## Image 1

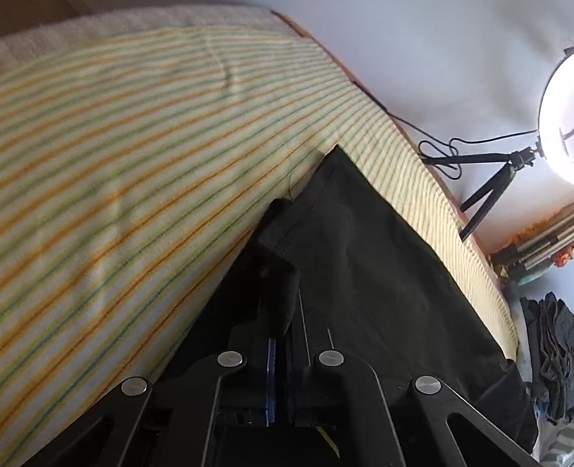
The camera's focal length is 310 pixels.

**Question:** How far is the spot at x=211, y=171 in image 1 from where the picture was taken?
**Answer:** About 0.159 m from the camera.

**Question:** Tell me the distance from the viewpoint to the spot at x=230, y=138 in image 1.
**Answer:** I'd estimate 0.181 m.

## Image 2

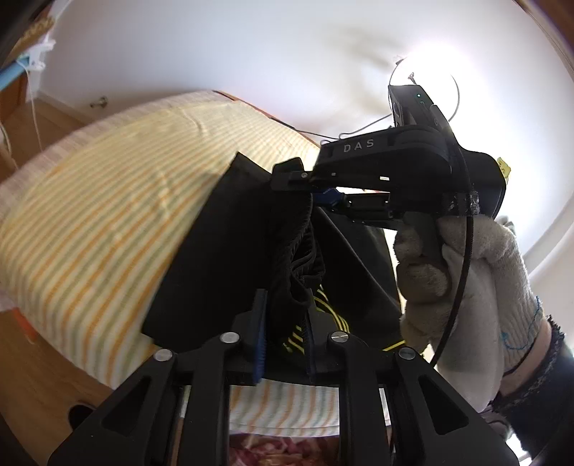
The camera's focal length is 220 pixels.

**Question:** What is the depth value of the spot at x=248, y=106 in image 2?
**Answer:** Its depth is about 0.469 m.

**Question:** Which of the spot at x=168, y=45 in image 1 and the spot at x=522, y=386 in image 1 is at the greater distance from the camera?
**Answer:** The spot at x=522, y=386 in image 1 is further.

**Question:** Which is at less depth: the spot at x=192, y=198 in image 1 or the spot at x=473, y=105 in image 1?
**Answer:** The spot at x=192, y=198 in image 1 is closer.

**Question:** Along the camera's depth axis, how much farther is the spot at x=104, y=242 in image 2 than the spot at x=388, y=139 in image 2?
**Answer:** That's about 0.034 m.

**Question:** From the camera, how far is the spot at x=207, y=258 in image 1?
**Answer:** The depth is 0.139 m.

